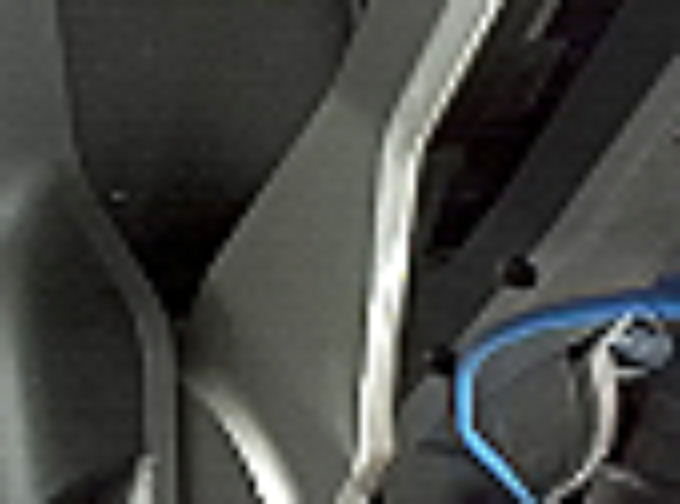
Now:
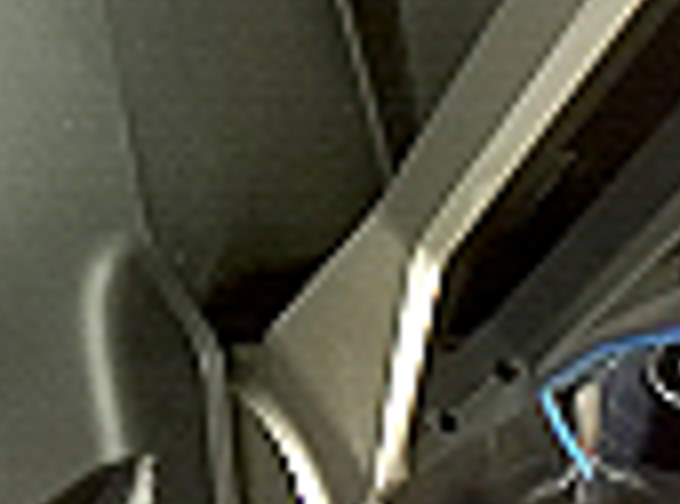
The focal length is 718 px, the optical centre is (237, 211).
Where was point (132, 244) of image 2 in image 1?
[51, 168]
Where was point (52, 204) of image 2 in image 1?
out of view
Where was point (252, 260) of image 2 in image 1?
[208, 205]
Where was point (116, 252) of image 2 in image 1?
[28, 180]
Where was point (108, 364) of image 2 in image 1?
[12, 334]
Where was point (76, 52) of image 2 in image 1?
out of view
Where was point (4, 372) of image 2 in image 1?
out of view
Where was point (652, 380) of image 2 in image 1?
hidden
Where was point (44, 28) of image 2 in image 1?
out of view
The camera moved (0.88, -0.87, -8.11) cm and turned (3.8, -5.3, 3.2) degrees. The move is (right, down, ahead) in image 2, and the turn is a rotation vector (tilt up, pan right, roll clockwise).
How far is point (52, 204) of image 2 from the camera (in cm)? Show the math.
In image 1: out of view, so can't triangulate
Depth by eye ≈ 30.5 cm
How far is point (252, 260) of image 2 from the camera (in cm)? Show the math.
In image 1: (208, 205)
Lens distortion: small
With the camera's turn undone = (208, 205) rotated by (-3.8, 5.3, -3.2) degrees = (276, 252)
Shift in x = 276 - 252 = 24 px
Pixels from centre = 276 - 237 = 39 px
Depth = (focal length · move right - pixels from centre · move ahead) / shift = (718 · 0.88 - 39 · (-8.11)) / 24 = (631.84 - (-316.29)) / 24 = 948.13 / 24 = 39.5 cm
